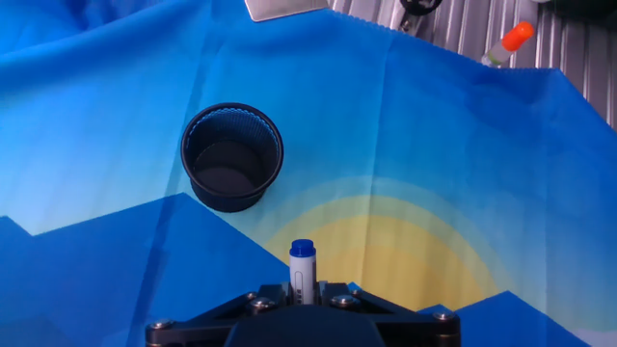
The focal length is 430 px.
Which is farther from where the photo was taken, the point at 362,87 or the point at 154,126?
the point at 362,87

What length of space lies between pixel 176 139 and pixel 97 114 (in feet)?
0.274

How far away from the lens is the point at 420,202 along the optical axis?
20.20 inches

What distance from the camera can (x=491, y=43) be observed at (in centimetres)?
59.9

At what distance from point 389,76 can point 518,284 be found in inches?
11.50

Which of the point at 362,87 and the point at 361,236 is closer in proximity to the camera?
the point at 361,236

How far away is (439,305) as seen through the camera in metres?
0.485

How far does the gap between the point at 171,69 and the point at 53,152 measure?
0.484ft

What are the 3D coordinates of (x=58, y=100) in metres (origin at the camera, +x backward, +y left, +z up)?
(-0.454, 0.262, 0.071)

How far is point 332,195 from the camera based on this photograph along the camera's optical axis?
492 mm

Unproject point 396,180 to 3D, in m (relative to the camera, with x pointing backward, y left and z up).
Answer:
(-0.514, -0.101, -0.013)

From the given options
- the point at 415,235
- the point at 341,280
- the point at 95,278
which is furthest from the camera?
the point at 415,235

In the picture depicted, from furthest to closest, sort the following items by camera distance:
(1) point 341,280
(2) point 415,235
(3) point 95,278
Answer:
1. (2) point 415,235
2. (1) point 341,280
3. (3) point 95,278

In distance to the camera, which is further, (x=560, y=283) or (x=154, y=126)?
(x=560, y=283)

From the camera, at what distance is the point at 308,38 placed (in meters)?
0.535

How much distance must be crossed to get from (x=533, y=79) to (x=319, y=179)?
0.316m

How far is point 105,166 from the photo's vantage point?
44.7 centimetres

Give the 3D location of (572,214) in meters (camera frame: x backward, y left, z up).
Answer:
(-0.553, -0.329, -0.057)

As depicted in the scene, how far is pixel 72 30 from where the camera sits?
1.553 feet

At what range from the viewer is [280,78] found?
51.6 centimetres

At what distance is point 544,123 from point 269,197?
38.0cm

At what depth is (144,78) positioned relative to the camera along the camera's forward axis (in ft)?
1.572

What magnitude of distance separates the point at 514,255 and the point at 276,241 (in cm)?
28.6
